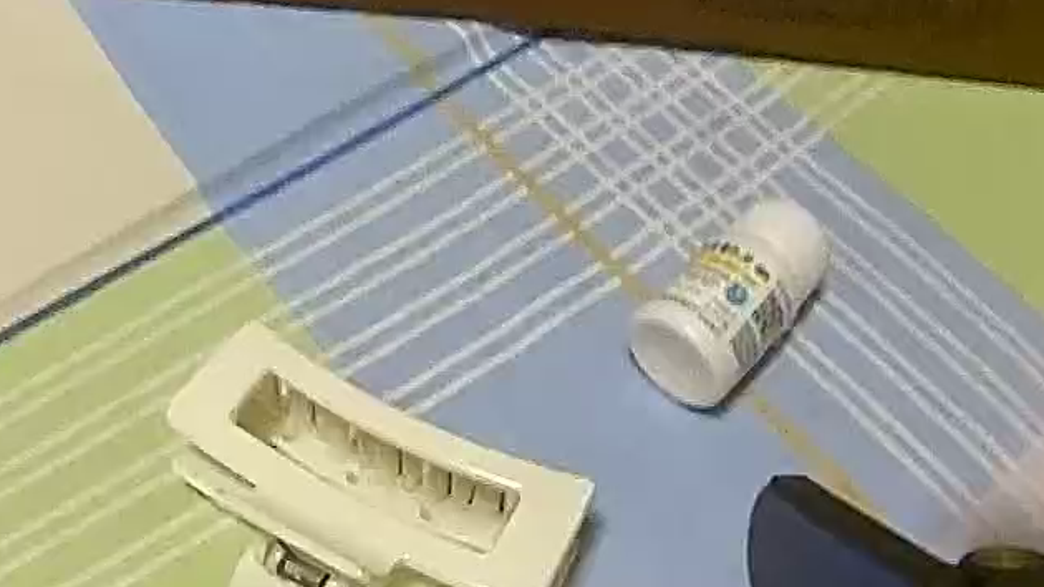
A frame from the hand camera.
If this photo were flipped vertically, which side would the small white bottle at (736, 295) be on, right or left?
Right.
Splitting the image down the middle, would the left piece hold more or less of the small white bottle at (736, 295) than the right piece?
Less.
